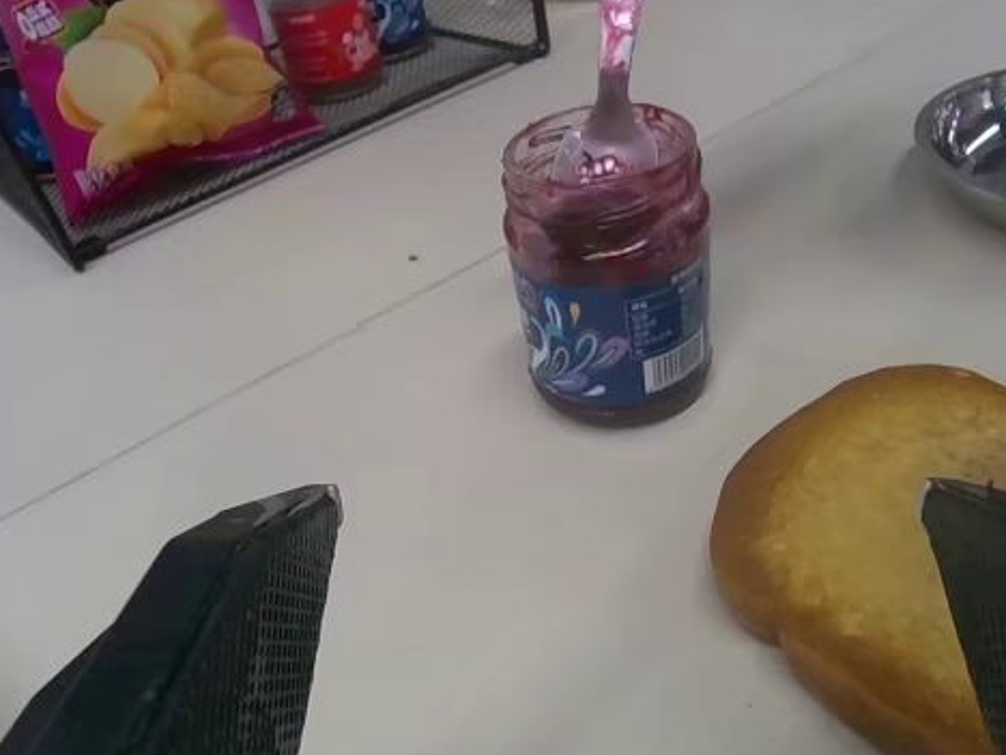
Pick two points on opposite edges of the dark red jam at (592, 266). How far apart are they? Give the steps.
True size ≈ 5.3 cm
Edges: (515, 269), (708, 263)
Size in pixels = √((708 − 515)² + (269 − 263)²) = 193 px
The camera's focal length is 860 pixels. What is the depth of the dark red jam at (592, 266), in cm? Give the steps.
Distance from the camera = focal length × true size / size in pixels = 860 × 5.3 / 193 = 23.6 cm
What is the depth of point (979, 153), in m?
0.344
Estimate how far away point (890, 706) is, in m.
0.165
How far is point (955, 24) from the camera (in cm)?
47.8
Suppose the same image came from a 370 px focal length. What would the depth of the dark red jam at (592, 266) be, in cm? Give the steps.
Distance from the camera = focal length × true size / size in pixels = 370 × 5.3 / 193 = 10.2 cm
